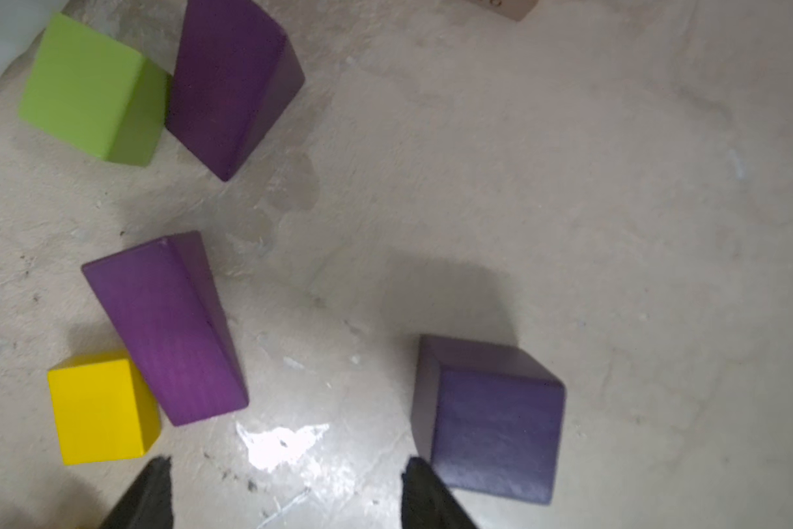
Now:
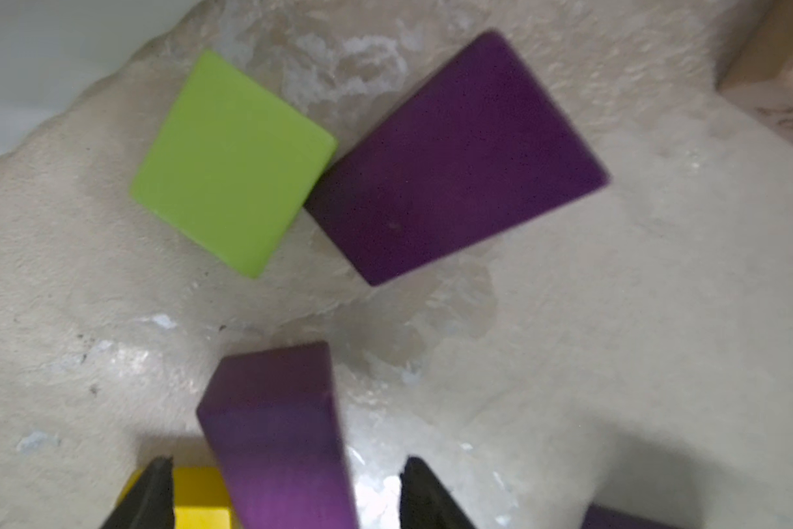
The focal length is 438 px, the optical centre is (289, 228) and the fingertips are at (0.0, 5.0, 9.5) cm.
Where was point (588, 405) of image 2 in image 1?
[404, 250]
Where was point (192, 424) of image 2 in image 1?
[109, 315]
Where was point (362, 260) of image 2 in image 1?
[206, 155]
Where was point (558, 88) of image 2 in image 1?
[334, 11]
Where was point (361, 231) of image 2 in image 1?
[198, 131]
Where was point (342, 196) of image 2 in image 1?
[180, 108]
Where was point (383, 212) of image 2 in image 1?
[204, 110]
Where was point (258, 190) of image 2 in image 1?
[94, 95]
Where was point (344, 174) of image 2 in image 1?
[176, 93]
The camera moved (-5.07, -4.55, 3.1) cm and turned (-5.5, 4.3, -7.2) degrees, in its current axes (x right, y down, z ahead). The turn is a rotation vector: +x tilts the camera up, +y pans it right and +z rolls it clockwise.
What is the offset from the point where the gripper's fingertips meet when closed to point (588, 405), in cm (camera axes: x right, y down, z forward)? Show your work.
Same point in image 1: (404, 250)
Lens distortion: small
With the camera's turn undone = (404, 250) rotated by (5.5, -4.3, 7.2) degrees = (368, 220)
Parallax in x = 368 - 588 = -220 px
Pixels from centre = 368 - 289 = 79 px
Depth = (focal length × move right - pixels from centre × move ahead) / parallax = (438 × (-5.07) - 79 × 3.1) / (-220) = (-2220.66 - 244.9) / (-220) = -2465.56 / (-220) = 11.2 cm
Right of the camera ≈ 7.7 cm
Down from the camera ≈ 4.2 cm
Offset = (right, down, depth) - fingertips = (7.7, 4.2, 11.2) - (0.0, 5.0, 9.5) = (7.7, -0.8, 1.7) cm
If I closed now, would that point be between the fingertips? no
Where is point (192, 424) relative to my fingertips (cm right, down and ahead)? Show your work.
Same point in image 1: (109, 315)
Lens distortion: small
With the camera's turn undone = (109, 315) rotated by (5.5, -4.3, 7.2) degrees = (65, 249)
Parallax in y = 249 - 424 = -175 px
Pixels from centre = 249 - 228 = 21 px
Depth = (focal length × move down - pixels from centre × move ahead) / parallax = (438 × (-4.55) - 21 × 3.1) / (-175) = (-1992.9 - 65.1) / (-175) = -2058 / (-175) = 11.8 cm
Right of the camera ≈ -2.6 cm
Down from the camera ≈ 4.9 cm
Offset = (right, down, depth) - fingertips = (-2.6, 4.9, 11.8) - (0.0, 5.0, 9.5) = (-2.6, -0.1, 2.3) cm
If I closed now, would that point be between the fingertips? no
